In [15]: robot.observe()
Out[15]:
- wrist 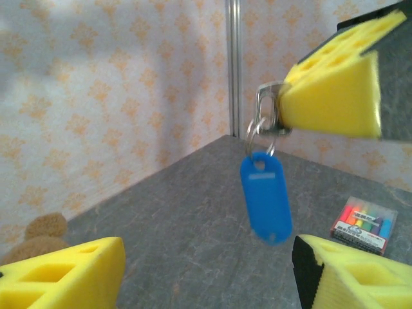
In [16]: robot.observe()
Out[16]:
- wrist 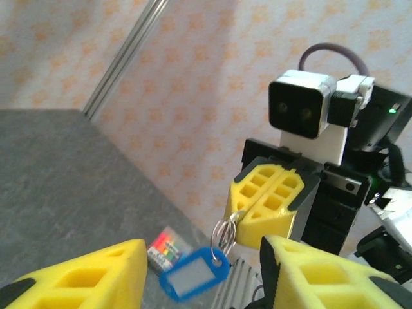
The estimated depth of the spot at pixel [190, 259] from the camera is 140 millimetres.
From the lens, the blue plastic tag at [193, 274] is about 140 millimetres away.
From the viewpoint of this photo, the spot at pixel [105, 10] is 665 millimetres away.
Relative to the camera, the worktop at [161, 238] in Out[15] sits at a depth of 561 millimetres.
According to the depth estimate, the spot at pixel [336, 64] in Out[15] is 111 millimetres from the camera.
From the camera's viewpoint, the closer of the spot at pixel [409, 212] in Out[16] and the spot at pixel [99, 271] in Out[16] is the spot at pixel [99, 271] in Out[16].
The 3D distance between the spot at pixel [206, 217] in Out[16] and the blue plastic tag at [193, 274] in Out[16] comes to 731 millimetres.
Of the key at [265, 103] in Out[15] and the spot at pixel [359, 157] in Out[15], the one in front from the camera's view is the key at [265, 103] in Out[15].
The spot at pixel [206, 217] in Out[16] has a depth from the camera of 856 millimetres.
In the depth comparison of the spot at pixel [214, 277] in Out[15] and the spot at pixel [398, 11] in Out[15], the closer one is the spot at pixel [398, 11] in Out[15].
